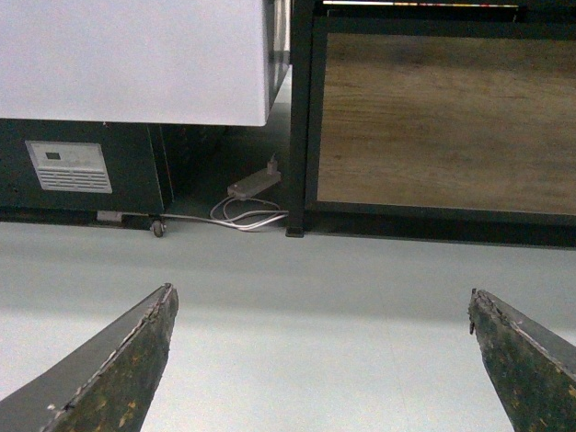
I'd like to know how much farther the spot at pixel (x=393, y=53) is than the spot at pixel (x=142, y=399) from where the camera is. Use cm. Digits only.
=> 70.0
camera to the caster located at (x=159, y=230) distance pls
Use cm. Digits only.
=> 99.1
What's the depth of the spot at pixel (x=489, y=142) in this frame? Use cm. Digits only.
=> 86.1
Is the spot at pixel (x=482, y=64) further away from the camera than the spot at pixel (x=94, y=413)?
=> Yes.
